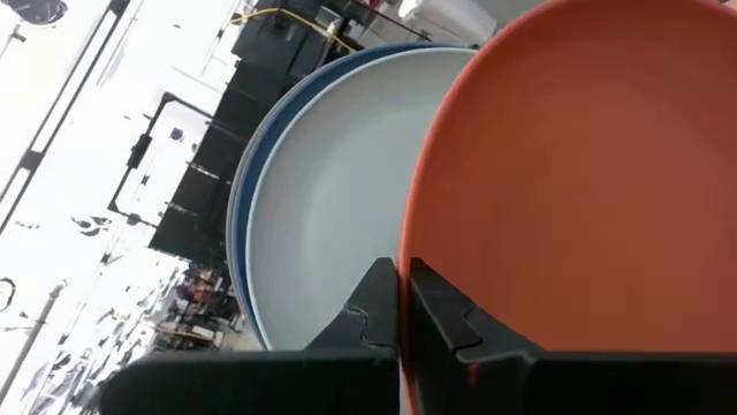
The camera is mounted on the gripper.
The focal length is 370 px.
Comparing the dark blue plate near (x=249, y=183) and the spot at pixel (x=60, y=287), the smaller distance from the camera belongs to the dark blue plate near (x=249, y=183).
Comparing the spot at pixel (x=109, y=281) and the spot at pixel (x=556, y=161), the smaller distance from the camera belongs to the spot at pixel (x=556, y=161).
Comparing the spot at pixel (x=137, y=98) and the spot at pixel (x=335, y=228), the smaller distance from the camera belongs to the spot at pixel (x=335, y=228).
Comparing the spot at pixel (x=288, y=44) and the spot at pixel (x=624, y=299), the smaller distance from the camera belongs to the spot at pixel (x=624, y=299).
